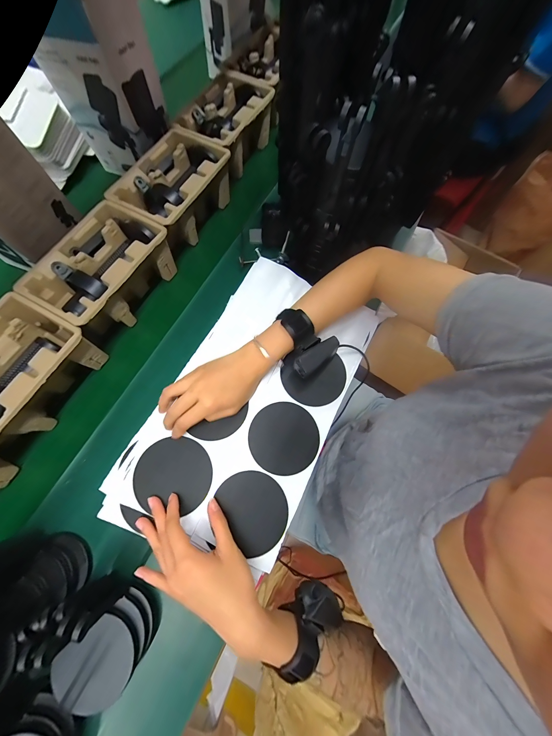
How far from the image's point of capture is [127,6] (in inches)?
16.90

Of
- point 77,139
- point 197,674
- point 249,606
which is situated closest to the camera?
point 249,606

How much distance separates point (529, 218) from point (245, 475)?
1433 mm

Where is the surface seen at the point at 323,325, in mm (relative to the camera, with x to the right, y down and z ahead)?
(82, -74, 452)

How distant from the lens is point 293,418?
1.201 feet

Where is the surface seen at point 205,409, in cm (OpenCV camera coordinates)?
(-8.4, 5.0, 31.3)

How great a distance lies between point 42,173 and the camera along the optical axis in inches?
18.39

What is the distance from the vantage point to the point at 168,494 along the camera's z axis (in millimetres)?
324

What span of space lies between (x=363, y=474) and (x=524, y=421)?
173 millimetres

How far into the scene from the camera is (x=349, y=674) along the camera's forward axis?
293mm

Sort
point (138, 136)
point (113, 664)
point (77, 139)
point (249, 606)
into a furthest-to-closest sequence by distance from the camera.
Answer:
point (77, 139), point (138, 136), point (113, 664), point (249, 606)

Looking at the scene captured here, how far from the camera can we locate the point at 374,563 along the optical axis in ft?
0.811

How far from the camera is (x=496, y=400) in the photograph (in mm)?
209

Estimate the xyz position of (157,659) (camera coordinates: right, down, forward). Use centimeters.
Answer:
(-18.2, 44.8, 40.1)

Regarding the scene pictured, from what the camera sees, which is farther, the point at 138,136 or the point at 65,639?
the point at 138,136

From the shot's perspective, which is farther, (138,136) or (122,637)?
(138,136)

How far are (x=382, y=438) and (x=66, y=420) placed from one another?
524mm

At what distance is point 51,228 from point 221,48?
0.660m

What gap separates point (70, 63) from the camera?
1.504ft

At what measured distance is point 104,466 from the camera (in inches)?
17.46

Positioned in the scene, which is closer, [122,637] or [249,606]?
[249,606]

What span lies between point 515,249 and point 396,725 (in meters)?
1.509

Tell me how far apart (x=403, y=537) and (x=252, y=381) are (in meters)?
0.222
